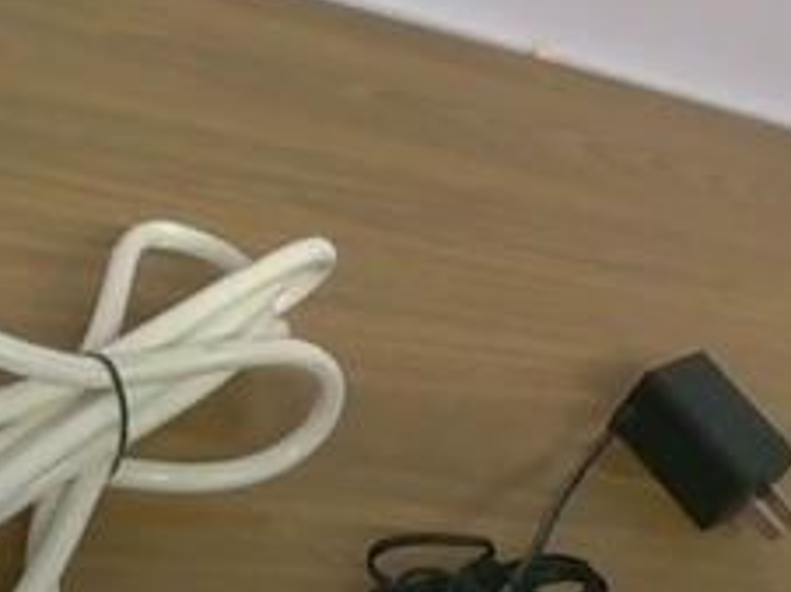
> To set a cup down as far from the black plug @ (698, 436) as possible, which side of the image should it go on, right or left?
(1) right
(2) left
2
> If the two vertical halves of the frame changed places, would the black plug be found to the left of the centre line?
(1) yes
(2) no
1
